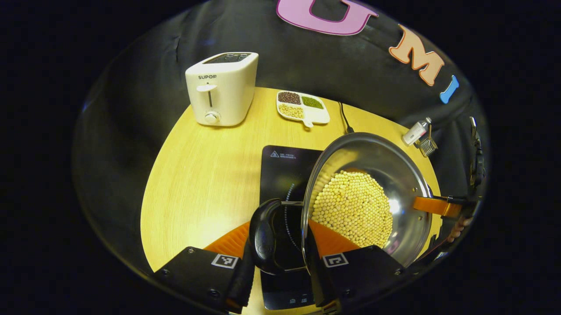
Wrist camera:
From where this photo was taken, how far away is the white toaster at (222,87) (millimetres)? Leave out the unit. 202
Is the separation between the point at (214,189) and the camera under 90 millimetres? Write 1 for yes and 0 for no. 0
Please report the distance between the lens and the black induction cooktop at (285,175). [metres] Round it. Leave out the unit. 0.22
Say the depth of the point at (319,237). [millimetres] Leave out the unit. 94
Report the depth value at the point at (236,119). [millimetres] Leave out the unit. 282
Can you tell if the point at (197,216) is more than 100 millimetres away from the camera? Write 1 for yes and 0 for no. 1
